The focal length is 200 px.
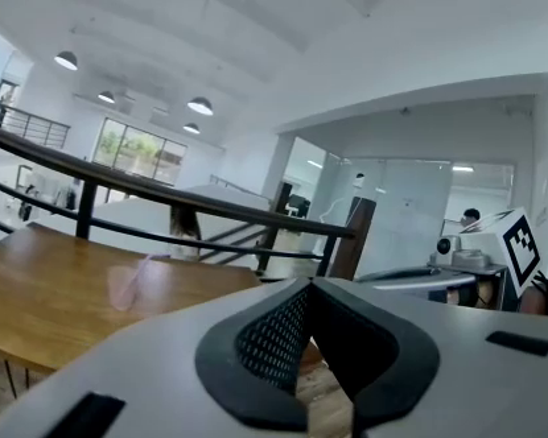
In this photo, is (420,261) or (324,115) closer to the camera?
(324,115)

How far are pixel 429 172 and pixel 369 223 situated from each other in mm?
2242

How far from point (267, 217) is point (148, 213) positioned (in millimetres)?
1882

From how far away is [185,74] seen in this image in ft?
15.17

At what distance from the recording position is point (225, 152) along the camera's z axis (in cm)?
684.7

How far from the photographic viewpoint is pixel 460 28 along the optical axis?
26.17 inches

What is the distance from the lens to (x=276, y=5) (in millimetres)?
2019

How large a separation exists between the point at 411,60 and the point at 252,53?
3485 mm

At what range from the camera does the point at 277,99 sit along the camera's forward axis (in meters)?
3.46

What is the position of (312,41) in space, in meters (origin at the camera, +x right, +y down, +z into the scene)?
(0.570, -3.076, 2.577)

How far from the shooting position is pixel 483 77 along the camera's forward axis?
2.021 ft

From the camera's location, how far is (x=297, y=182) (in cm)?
475.2

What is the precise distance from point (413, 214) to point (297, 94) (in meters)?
2.85

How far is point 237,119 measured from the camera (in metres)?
5.80

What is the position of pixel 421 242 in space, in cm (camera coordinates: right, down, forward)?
(234.7, 47.3, 273.6)

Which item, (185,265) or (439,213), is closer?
(185,265)
